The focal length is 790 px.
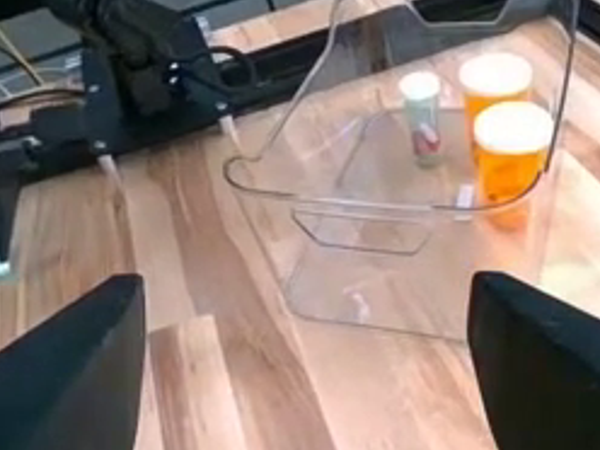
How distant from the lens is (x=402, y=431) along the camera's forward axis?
0.41 metres

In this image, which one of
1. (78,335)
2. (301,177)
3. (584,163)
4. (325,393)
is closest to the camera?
(78,335)

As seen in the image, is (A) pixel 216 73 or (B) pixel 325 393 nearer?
(B) pixel 325 393

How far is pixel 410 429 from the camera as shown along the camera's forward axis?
40.9cm

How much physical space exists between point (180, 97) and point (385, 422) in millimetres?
362

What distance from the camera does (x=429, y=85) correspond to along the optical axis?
0.55 meters

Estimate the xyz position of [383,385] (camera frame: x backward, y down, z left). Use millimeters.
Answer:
(-432, 86, -44)

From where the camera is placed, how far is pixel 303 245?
1.734 ft

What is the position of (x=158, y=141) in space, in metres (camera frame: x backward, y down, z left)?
(-0.653, -0.071, 0.120)

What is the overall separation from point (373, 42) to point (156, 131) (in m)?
0.20

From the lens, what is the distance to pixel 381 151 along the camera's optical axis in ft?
1.95

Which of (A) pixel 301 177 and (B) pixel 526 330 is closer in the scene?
(B) pixel 526 330

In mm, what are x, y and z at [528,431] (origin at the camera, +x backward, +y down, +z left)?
(-91, 23, -25)

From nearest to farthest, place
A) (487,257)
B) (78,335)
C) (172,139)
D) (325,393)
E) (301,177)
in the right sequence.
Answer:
1. (78,335)
2. (325,393)
3. (487,257)
4. (301,177)
5. (172,139)

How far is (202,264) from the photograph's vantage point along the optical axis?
53.6 centimetres

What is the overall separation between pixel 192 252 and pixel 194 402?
130 mm

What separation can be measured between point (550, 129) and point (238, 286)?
0.704 ft

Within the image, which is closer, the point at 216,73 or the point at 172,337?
the point at 172,337

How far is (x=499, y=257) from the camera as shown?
19.16 inches

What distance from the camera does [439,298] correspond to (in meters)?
0.47

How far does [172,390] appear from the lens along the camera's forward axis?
0.46 metres

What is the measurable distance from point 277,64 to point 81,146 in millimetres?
189

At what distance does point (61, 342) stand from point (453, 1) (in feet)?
1.75
